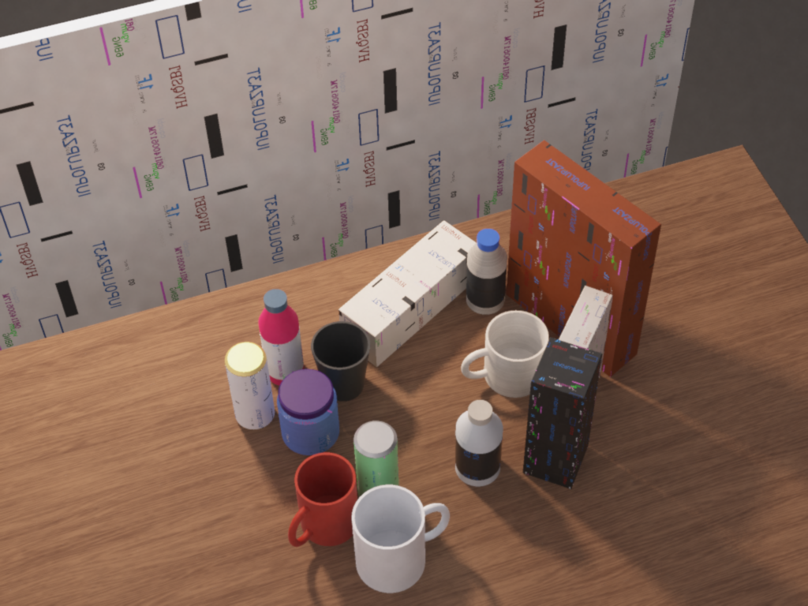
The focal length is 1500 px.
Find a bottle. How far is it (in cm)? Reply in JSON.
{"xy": [280, 336], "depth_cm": 194.9}
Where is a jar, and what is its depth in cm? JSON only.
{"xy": [308, 412], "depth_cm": 189.4}
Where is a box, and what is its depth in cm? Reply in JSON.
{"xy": [561, 412], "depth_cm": 180.7}
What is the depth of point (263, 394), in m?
1.942
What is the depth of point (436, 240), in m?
2.097
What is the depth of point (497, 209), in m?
2.584
